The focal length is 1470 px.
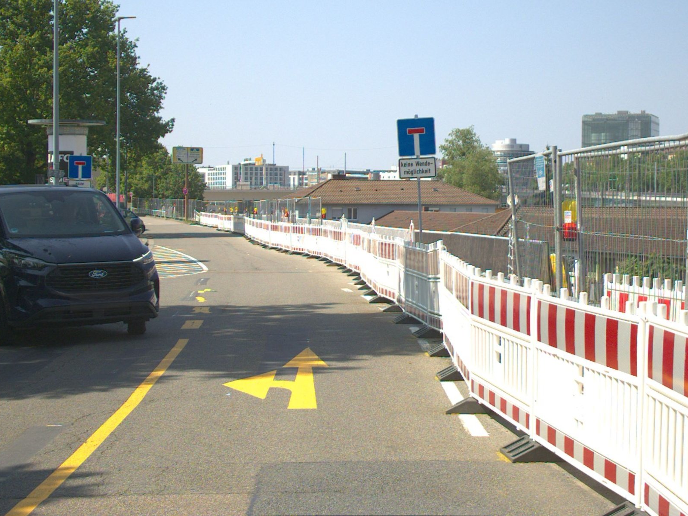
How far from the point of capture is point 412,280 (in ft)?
70.3

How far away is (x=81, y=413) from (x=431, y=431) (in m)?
2.99

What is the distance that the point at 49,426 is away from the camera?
11.1 metres

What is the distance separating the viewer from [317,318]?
20.8 meters

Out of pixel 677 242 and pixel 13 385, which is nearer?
pixel 677 242

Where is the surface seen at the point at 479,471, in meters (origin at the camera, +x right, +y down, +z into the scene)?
(0.80, 1.26, 8.72)

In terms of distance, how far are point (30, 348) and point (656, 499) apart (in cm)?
1208

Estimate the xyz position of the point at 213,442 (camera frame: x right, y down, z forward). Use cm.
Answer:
(-90, 127, 1020)

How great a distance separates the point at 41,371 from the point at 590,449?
834 cm

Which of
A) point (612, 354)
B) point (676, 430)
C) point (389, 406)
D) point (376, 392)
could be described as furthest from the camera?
point (376, 392)

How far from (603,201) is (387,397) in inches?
116

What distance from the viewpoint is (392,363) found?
14.9m

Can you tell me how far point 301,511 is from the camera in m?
7.69

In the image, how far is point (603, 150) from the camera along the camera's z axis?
407 inches

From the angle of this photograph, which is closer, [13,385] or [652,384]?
[652,384]

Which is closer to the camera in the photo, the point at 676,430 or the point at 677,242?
the point at 676,430

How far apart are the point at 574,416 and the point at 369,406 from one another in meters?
3.52

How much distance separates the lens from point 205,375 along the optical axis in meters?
14.3

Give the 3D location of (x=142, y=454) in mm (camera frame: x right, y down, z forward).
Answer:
(-1331, 1285, 9738)

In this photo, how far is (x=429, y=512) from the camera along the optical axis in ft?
25.5

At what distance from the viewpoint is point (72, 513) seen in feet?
25.6

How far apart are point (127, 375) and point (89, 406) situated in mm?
2084

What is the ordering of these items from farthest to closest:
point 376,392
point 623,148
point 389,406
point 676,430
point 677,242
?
point 376,392 > point 389,406 > point 623,148 > point 677,242 > point 676,430
